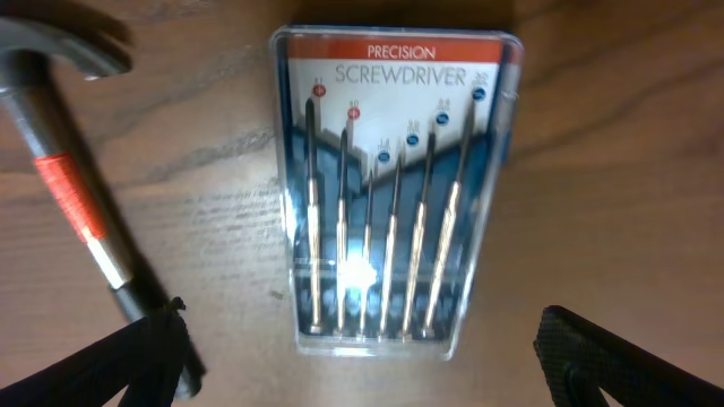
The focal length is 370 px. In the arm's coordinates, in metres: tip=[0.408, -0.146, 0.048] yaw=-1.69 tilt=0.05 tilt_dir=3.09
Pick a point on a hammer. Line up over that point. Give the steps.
Hammer: at (34, 41)
Where the gripper would land: (358, 233)
Gap right in the picture ~ -0.094 m
Gap up in the picture ~ 0.067 m
Picture right, in the arm's axes = (cos(yaw), sin(yaw)) = (cos(-1.69), sin(-1.69)) = (-0.119, -0.993)
Picture up, in the arm's axes = (-sin(yaw), cos(yaw)) = (0.993, -0.119)
Move = gap right * picture right + gap up * picture up = -0.094 * (-0.119, -0.993) + 0.067 * (0.993, -0.119) = (0.078, 0.085) m
Target = tip + move = (0.408, -0.146) + (0.078, 0.085) = (0.486, -0.061) m
Length of the move = sqrt(0.078**2 + 0.085**2) = 0.115 m
Lined up before the move (within 0.02 m)? 0.115 >= 0.02, so no
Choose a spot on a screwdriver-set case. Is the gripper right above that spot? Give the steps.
Screwdriver-set case: at (398, 95)
Where the gripper would land: (358, 233)
Gap right in the picture ~ 0.013 m
Gap up in the picture ~ 0.051 m
Picture right, in the arm's axes = (cos(yaw), sin(yaw)) = (cos(-1.69), sin(-1.69)) = (-0.119, -0.993)
Picture up, in the arm's axes = (-sin(yaw), cos(yaw)) = (0.993, -0.119)
Move = gap right * picture right + gap up * picture up = 0.013 * (-0.119, -0.993) + 0.051 * (0.993, -0.119) = (0.049, -0.019) m
Target = tip + move = (0.408, -0.146) + (0.049, -0.019) = (0.457, -0.165) m
Length of the move = sqrt(0.049**2 + (-0.019)**2) = 0.053 m
Lined up (within 0.02 m)? 0.053 >= 0.02, so no
